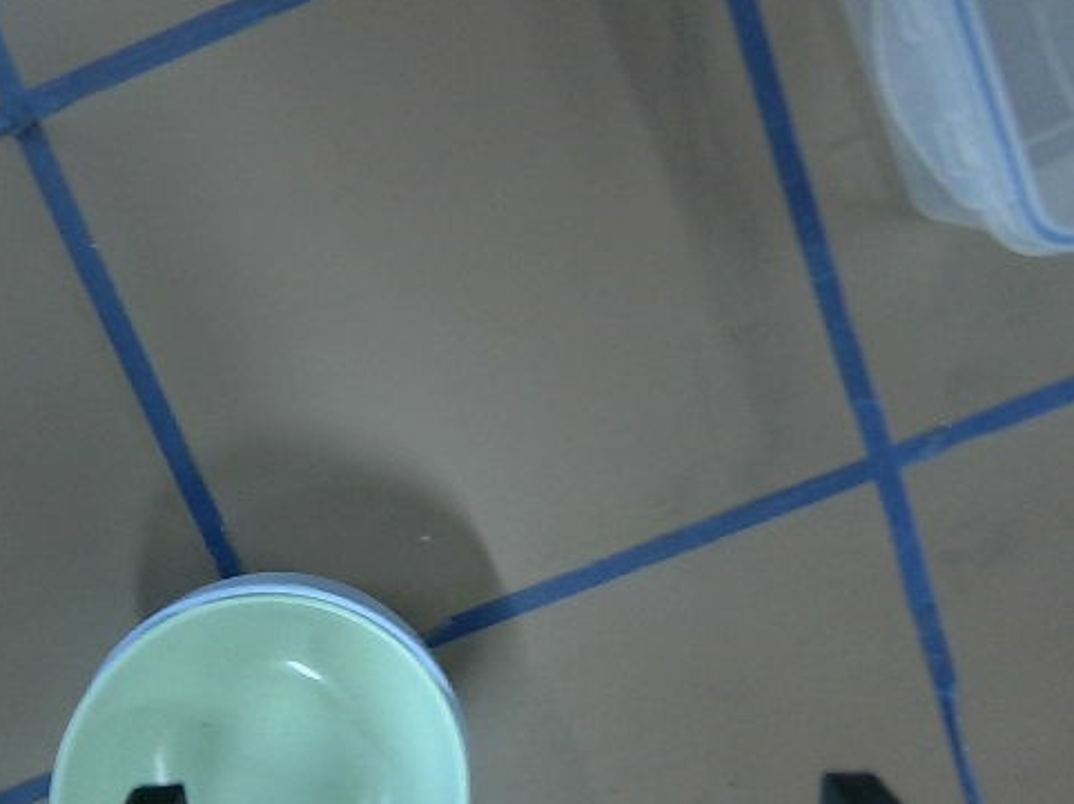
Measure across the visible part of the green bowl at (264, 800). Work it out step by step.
True span ~ 13.7 cm
Edges: (56, 769), (469, 769)
Span in the image = 469 - 56 = 413 px
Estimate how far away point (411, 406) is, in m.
0.39
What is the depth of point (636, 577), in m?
0.41
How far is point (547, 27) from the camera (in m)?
0.36
